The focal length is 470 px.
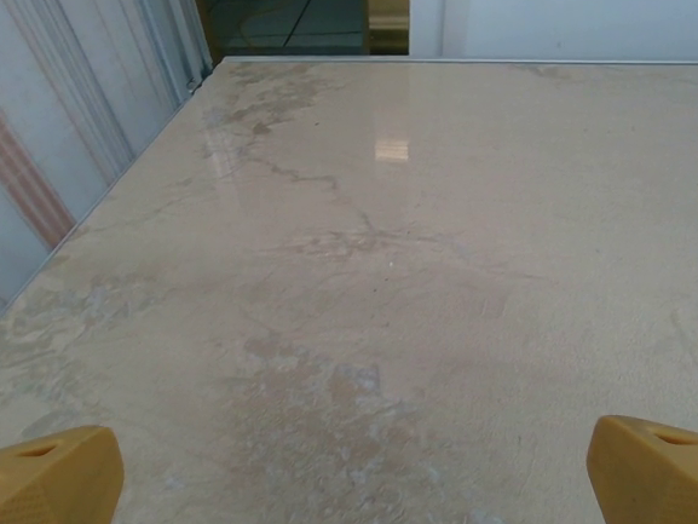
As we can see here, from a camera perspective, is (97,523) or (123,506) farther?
(123,506)

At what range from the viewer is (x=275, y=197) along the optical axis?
0.33 meters

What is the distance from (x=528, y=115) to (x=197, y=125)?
0.28 meters

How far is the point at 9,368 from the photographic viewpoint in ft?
0.80

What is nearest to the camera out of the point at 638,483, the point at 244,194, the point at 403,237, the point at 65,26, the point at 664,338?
the point at 638,483

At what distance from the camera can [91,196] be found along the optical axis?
418 mm

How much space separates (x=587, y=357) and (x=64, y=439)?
21.6 cm

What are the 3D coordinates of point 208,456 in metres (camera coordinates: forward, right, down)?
(0.203, -0.061, 0.085)

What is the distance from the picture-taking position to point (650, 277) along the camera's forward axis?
252 millimetres

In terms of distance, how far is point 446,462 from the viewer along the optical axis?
0.19m

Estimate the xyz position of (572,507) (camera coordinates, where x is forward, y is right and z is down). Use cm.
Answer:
(17.8, 8.6, 9.4)

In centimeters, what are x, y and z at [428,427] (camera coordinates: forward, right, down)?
(20.5, 3.5, 7.2)

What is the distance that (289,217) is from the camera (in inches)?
12.28

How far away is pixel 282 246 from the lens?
29.3 cm

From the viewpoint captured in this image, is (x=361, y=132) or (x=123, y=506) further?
(x=361, y=132)

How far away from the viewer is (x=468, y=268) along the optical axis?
26.8 centimetres

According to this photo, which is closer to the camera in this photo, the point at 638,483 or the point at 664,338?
the point at 638,483

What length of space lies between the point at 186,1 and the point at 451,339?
1.488 ft

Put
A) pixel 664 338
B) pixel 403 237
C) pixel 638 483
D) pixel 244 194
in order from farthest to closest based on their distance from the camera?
pixel 244 194
pixel 403 237
pixel 664 338
pixel 638 483

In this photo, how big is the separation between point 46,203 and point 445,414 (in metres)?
0.35

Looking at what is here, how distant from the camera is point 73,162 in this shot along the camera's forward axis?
39.7 centimetres

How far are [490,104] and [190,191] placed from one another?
25.0 centimetres

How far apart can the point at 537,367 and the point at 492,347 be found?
22 millimetres
